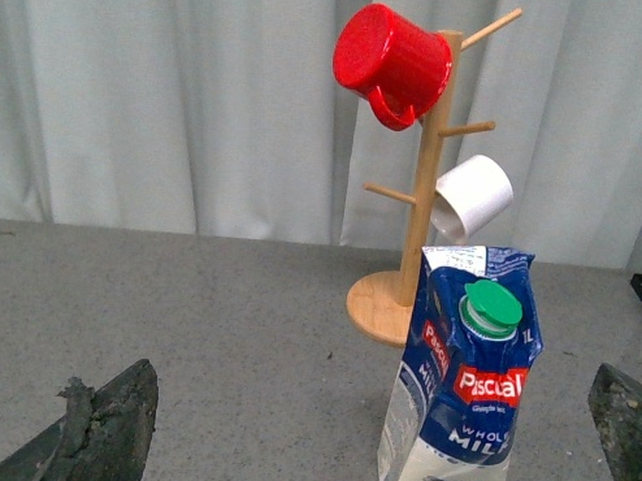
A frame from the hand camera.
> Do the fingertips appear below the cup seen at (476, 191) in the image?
Yes.
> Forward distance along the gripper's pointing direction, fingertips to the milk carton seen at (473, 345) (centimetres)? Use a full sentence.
Moving straight along its axis, the tool tip reaches the level of the milk carton seen at (473, 345) after 14.2 cm.
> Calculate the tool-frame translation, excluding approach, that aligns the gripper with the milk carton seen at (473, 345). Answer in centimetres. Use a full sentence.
To line the gripper up with the milk carton seen at (473, 345) in its own frame, it should move 7.0 cm to the right and 9.7 cm down.
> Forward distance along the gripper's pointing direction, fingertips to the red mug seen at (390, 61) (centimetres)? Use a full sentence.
Moving straight along its axis, the tool tip reaches the level of the red mug seen at (390, 61) after 34.0 cm.
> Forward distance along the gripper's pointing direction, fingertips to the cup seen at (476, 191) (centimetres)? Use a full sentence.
Moving straight along its axis, the tool tip reaches the level of the cup seen at (476, 191) after 40.6 cm.
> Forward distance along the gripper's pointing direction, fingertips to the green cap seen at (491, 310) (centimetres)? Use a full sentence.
Moving straight along its axis, the tool tip reaches the level of the green cap seen at (491, 310) after 14.8 cm.
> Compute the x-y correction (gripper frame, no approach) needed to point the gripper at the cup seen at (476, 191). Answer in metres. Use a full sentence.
The sideways and vertical offset from the gripper's axis to the cup seen at (476, 191) is 0.141 m to the right and 0.107 m down.
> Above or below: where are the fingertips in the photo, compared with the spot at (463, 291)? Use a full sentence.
The fingertips appear below the spot at (463, 291) in the photo.
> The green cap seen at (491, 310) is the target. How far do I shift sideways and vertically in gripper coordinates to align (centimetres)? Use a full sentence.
The sideways and vertical offset from the gripper's axis to the green cap seen at (491, 310) is 7.8 cm to the right and 7.9 cm down.
